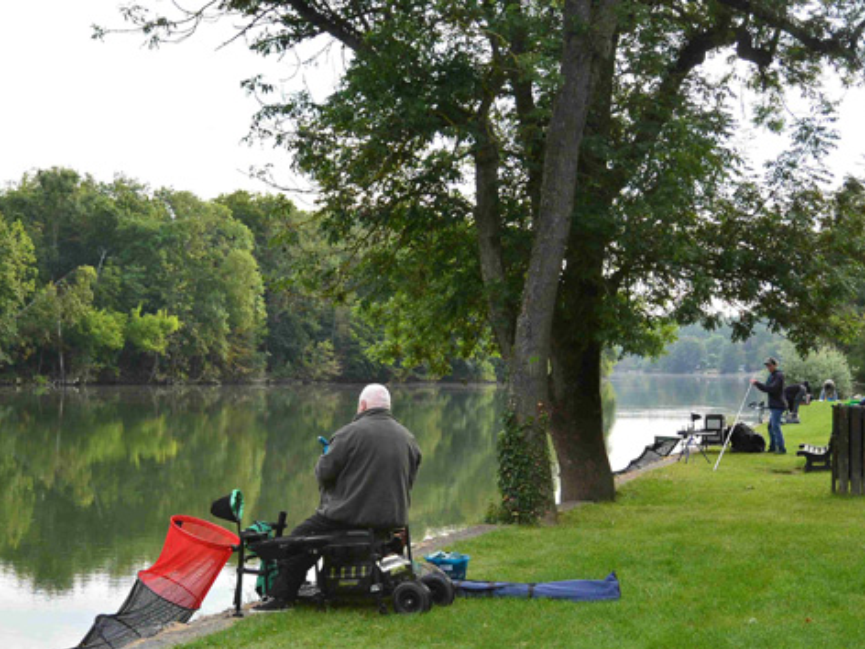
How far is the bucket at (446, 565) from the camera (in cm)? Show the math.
Endpoints: (424, 558), (468, 568)
Physical span ≈ 35.6 cm
Span in pixels = √((468 - 424)² + (568 - 558)²) = 45 px
Focal length ≈ 1020 px
Distance from the camera = focal length · physical span / span in pixels = 1020 · 35.6 / 45 = 806.9 cm
